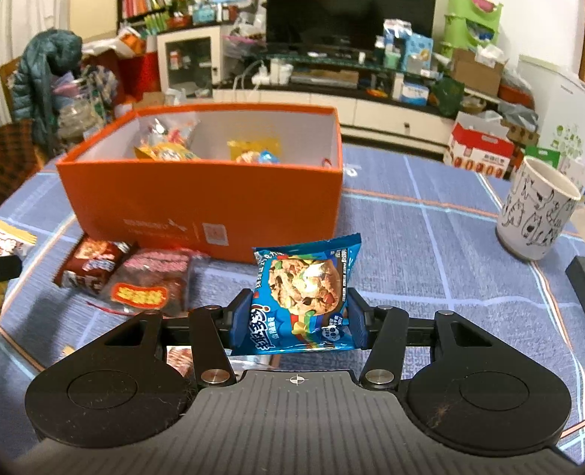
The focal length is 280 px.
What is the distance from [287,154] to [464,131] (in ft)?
3.860

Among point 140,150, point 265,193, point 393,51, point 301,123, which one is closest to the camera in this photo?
point 265,193

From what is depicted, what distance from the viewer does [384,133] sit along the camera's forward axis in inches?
53.17

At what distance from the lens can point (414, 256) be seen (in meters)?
0.268

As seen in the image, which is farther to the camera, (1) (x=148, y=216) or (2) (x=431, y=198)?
(2) (x=431, y=198)

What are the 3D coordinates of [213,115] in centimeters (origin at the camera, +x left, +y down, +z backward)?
(10.4, -15.6, -32.7)

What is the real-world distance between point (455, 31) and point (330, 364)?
187.4cm

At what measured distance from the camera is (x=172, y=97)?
1382mm

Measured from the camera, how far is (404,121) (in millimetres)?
1276

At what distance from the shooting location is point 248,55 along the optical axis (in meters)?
1.357

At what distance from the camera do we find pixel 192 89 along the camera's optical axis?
156.1cm

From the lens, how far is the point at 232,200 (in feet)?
0.673

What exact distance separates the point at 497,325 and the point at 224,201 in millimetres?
265

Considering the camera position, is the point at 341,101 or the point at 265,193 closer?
the point at 265,193

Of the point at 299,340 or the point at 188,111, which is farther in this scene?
the point at 188,111

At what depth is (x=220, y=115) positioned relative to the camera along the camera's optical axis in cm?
32.6

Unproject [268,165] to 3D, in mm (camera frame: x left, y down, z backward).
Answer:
(16, -48, -183)

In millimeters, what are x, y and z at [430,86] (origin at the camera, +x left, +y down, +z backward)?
(-719, -793, -1175)

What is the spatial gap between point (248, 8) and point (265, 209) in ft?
6.455

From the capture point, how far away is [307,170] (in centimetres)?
18.3

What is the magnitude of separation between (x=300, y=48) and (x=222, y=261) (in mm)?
1583

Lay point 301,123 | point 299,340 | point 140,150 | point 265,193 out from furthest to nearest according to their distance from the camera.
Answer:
point 301,123 > point 140,150 > point 265,193 > point 299,340

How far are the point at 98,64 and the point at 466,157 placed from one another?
6.786 ft
